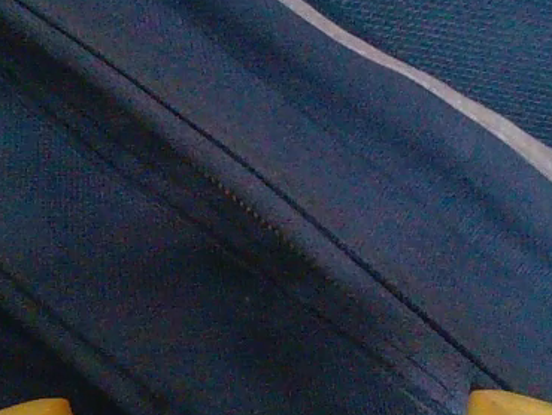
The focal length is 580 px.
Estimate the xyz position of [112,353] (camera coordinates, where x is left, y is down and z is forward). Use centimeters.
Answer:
(3.1, 2.8, 10.9)

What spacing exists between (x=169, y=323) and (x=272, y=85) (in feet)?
0.17

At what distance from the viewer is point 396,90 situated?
0.11 meters

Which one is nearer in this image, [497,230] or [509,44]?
[497,230]

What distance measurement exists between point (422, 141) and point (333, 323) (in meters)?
0.04

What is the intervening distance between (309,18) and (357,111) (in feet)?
0.07

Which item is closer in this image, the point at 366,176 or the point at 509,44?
the point at 366,176

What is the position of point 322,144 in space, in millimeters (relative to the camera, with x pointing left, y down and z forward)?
(-9, -12, 114)

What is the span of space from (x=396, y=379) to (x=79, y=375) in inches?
2.46

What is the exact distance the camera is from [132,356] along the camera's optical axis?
11.0 cm

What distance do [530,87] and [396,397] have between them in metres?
0.08

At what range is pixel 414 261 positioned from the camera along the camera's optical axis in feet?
0.37

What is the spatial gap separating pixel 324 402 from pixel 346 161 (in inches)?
1.90

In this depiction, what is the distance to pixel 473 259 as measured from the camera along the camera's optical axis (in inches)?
4.68

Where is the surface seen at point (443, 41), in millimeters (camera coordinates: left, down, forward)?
(-39, -39, 136)

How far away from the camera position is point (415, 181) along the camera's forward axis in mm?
118

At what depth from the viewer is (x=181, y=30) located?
11.1 cm

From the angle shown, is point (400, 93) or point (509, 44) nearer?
point (400, 93)

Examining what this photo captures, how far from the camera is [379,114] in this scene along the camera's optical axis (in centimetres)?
11.5

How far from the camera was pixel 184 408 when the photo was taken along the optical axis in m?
0.11

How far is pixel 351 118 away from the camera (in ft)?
0.38
